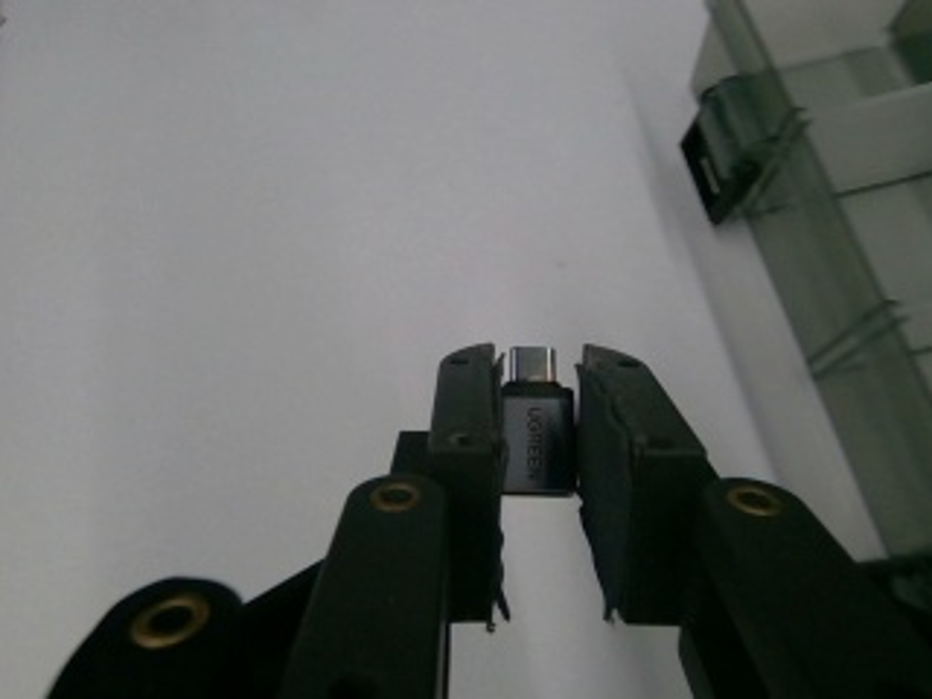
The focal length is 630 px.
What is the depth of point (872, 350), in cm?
13.2
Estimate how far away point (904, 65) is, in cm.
18.6
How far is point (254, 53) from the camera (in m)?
0.216
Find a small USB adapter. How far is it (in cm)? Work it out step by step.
Location: (537, 400)
Edges: (538, 348), (538, 493)
Size in the image = 493 − 348 = 145 px
Actual size ≈ 2.2 cm
Distance from the camera = focal length × actual size / size in the image = 630 × 2.2 / 145 = 9.6 cm
